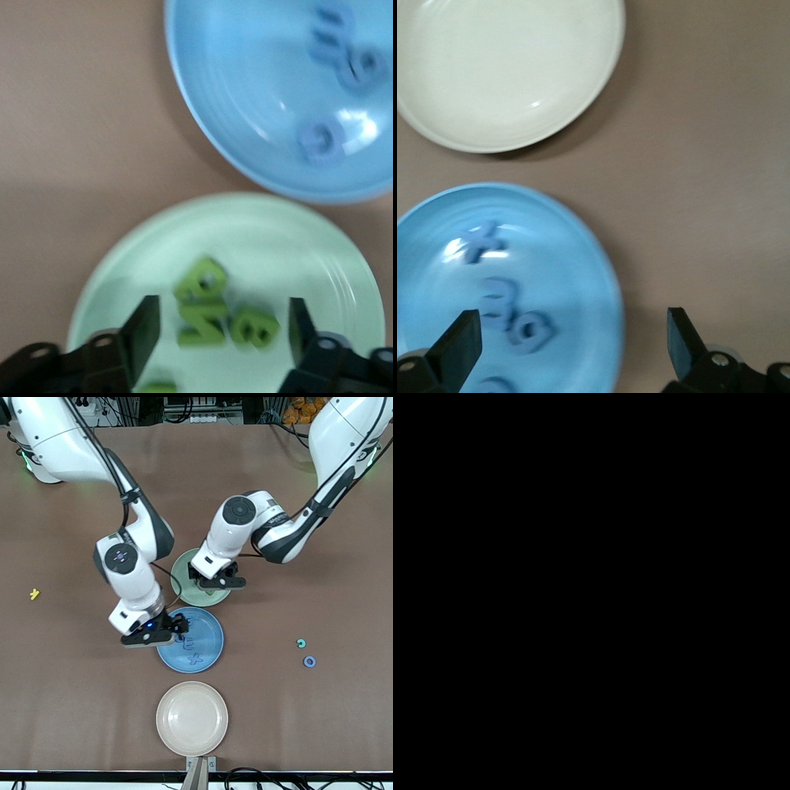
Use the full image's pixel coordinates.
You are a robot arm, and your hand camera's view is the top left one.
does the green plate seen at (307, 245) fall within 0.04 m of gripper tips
no

